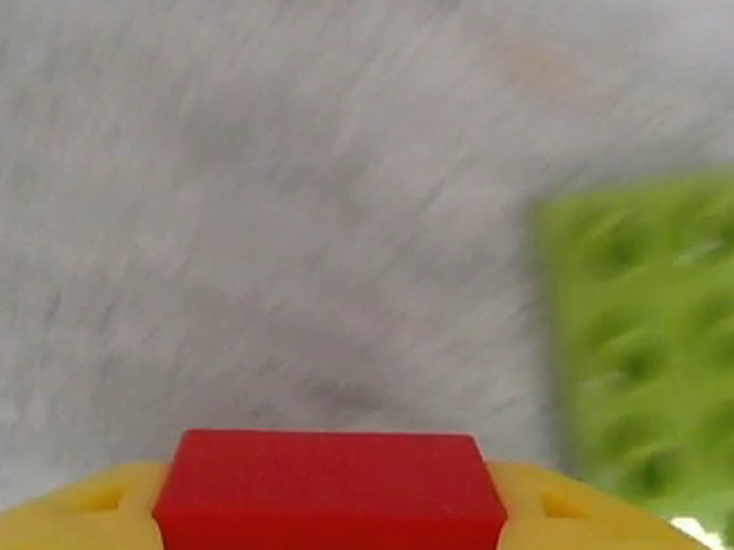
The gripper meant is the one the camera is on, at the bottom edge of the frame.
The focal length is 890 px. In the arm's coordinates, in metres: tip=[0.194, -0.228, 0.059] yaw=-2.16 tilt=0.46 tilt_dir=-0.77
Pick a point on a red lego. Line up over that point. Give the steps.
Red lego: at (325, 510)
Spot straight below the gripper: (302, 427)
Offset right in the picture: about -0.001 m
Offset up in the picture: about 0.007 m, ignoring height (the point only appears below the landing spot because of the viewpoint)
Picture right, in the arm's axes = (cos(yaw), sin(yaw)) = (cos(-2.16), sin(-2.16)) = (-0.556, -0.831)
Picture up, in the arm's axes = (-sin(yaw), cos(yaw)) = (0.831, -0.556)
Move = offset right * picture right + offset up * picture up = -0.001 * (-0.556, -0.831) + 0.007 * (0.831, -0.556) = (0.006, -0.003) m
Goal = tip + move = (0.194, -0.228) + (0.006, -0.003) = (0.200, -0.231) m
Length of the move = sqrt(0.006^2 + (-0.003)^2) = 0.007 m
Lined up already (within 0.02 m)? 0.007 < 0.02, so yes
